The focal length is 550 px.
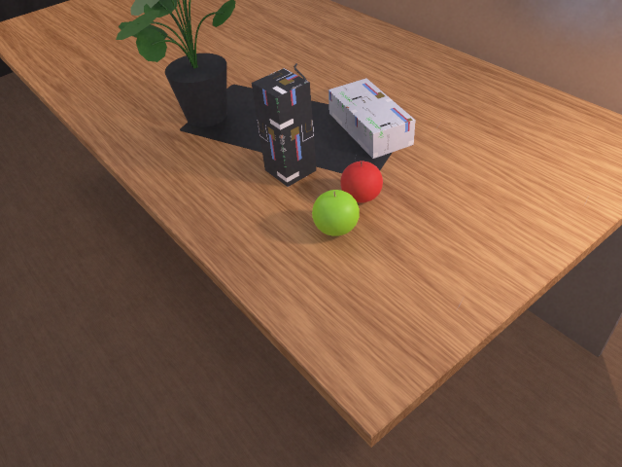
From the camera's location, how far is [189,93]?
1.172 meters

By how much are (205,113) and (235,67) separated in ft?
0.942

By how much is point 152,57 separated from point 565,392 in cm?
134.2

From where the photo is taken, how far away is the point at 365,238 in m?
0.954

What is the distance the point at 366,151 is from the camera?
113.1 centimetres

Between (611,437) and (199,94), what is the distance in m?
1.319

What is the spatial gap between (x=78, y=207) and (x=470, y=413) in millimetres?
1668

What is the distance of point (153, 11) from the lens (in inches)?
42.54

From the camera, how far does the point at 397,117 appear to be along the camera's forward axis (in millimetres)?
1110

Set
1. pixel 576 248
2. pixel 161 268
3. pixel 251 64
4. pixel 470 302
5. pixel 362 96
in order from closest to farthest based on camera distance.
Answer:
pixel 470 302 < pixel 576 248 < pixel 362 96 < pixel 251 64 < pixel 161 268

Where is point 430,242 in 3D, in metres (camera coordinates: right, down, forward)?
(0.203, 0.016, 0.937)

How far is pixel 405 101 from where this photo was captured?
1.266 meters

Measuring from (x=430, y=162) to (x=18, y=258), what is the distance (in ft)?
5.357

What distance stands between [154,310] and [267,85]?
3.544 feet

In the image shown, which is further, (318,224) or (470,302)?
(318,224)

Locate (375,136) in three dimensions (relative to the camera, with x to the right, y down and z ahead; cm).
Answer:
(12.8, -19.1, 108.2)

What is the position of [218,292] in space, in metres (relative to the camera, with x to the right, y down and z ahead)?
(-0.312, 0.198, 1.845)

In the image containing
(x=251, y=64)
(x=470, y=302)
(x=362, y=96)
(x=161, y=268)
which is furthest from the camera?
(x=161, y=268)

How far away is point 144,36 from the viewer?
3.541 feet

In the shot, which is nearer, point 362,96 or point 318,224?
point 318,224

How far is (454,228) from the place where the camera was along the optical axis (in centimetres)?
95.8

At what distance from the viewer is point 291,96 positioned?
954 millimetres

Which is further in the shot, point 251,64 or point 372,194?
point 251,64
